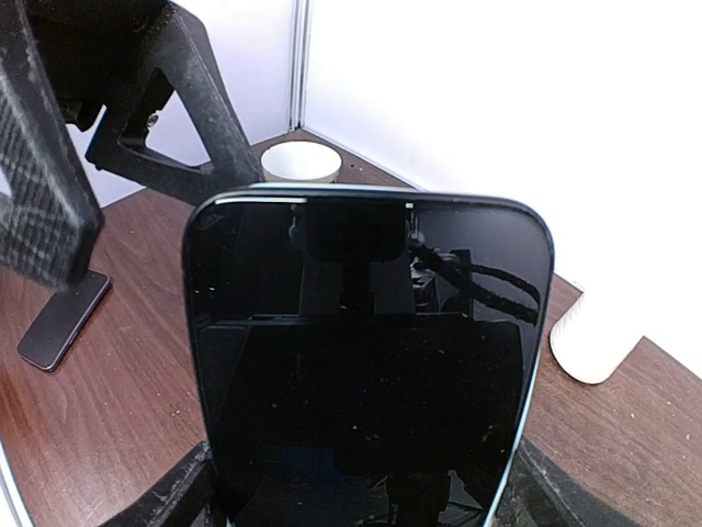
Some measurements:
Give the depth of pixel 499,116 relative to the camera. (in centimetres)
51.3cm
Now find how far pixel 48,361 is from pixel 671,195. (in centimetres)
79.7cm
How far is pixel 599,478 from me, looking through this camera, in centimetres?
29.1cm
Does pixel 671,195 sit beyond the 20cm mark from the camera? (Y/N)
Y
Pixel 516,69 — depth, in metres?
0.460m
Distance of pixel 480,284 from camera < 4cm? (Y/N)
N
